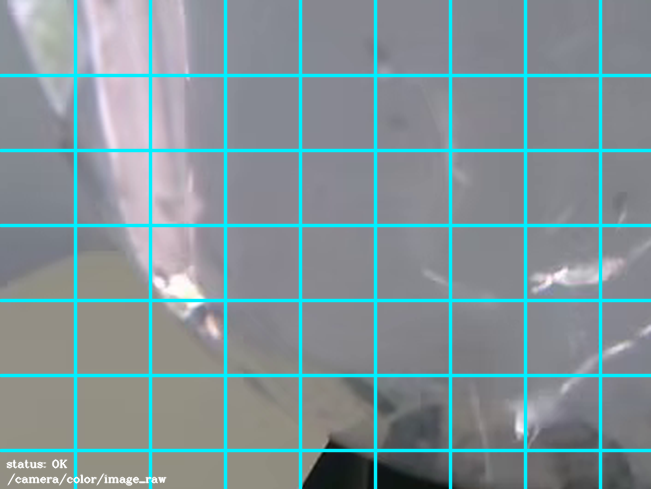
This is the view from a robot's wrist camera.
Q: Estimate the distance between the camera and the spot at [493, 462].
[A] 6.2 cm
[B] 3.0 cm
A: [A] 6.2 cm
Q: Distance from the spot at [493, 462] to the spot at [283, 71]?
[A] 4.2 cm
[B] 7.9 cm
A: [A] 4.2 cm
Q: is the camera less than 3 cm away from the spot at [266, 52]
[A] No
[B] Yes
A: [A] No
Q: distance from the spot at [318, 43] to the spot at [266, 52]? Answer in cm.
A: 0.6 cm.
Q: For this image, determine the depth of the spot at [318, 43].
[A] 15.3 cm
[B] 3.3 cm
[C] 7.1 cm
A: [C] 7.1 cm
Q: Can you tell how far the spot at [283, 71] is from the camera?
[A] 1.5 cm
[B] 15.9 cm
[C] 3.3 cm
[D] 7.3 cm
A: [D] 7.3 cm
